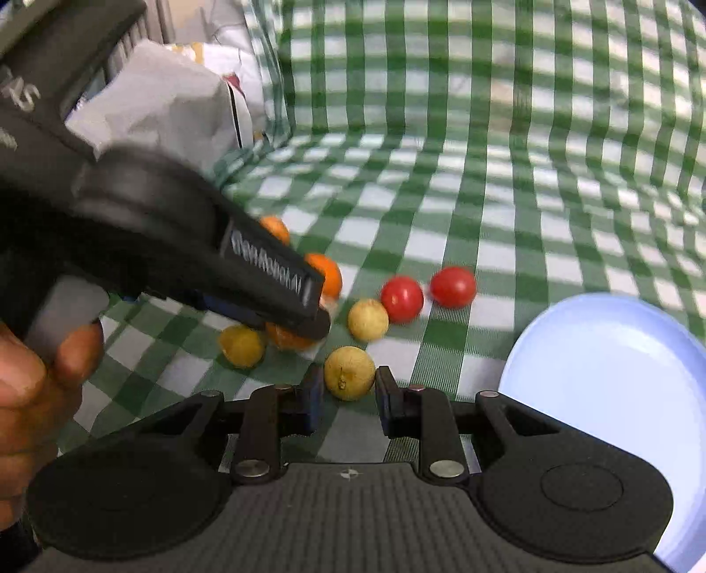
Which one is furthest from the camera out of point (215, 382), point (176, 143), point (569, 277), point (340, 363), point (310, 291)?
point (176, 143)

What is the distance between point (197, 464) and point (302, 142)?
0.51m

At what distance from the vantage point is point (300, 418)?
0.295 ft

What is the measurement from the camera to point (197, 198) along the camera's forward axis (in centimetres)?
6.2

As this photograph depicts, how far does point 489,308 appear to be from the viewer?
225mm

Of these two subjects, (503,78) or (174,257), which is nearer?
(174,257)

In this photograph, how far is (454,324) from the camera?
0.22 metres

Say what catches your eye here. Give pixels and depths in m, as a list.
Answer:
- plate (618, 375): 0.161 m
- yellow fruit (350, 373): 0.139 m

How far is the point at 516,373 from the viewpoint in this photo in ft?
0.53

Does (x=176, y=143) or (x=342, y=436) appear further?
(x=176, y=143)

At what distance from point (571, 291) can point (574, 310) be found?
0.05 metres

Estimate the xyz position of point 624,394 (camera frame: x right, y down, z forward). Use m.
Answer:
(0.177, 0.064, 0.151)

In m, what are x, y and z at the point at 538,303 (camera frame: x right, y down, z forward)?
(0.141, 0.006, 0.219)

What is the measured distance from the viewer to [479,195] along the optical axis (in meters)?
0.32

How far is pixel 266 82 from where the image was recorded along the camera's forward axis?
418 mm

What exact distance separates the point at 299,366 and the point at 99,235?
160mm

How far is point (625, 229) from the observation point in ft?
0.87

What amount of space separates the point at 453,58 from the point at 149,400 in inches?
20.62
